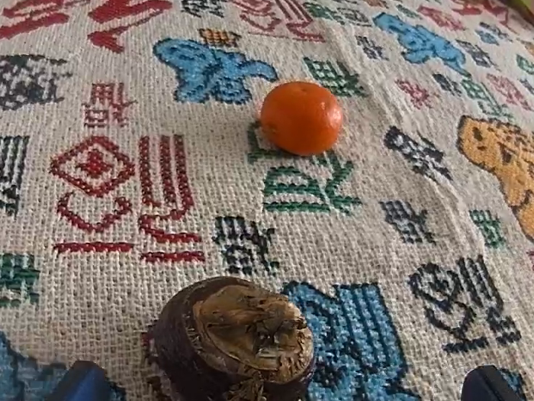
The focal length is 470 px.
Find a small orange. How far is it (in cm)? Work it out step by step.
Location: (298, 118)
Edges: (262, 104), (340, 130)
Span in the image = sqrt((340 - 262)**2 + (130 - 104)**2) = 82 px
Actual span ~ 3.3 cm
Distance from the camera = focal length * actual span / span in the image = 470 * 3.3 / 82 = 18.9 cm
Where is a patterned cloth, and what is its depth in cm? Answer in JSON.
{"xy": [57, 155], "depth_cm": 16.0}
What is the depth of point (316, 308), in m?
0.15
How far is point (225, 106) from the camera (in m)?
0.20
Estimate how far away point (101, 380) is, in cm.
10.5
